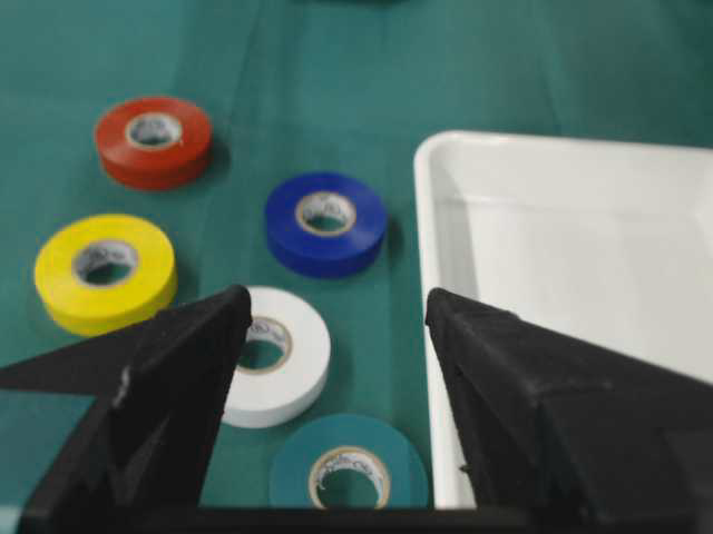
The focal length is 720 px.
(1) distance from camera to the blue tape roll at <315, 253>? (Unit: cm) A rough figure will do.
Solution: 42 centimetres
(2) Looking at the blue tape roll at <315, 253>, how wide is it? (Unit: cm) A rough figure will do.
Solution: 7 centimetres
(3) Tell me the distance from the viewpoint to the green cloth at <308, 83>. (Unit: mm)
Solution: 554 millimetres
